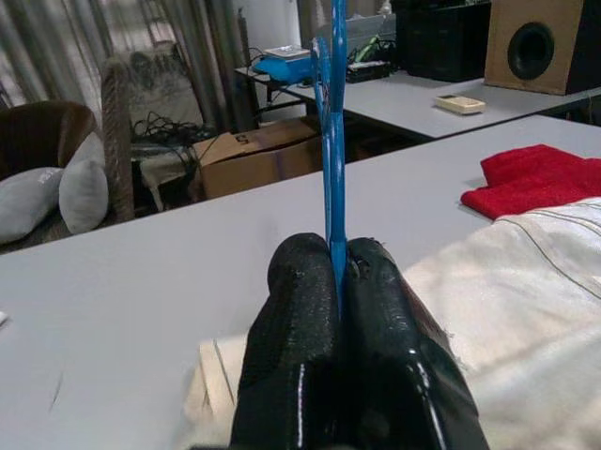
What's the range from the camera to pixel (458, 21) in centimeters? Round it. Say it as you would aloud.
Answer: ninety-one centimetres
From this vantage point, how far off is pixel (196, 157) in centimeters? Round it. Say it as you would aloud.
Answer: one hundred twenty-eight centimetres
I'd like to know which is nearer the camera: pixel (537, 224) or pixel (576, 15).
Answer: pixel (537, 224)
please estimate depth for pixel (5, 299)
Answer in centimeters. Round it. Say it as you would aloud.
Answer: thirty-seven centimetres
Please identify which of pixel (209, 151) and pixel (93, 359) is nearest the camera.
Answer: pixel (93, 359)
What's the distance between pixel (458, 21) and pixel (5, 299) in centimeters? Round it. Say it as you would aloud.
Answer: one hundred two centimetres
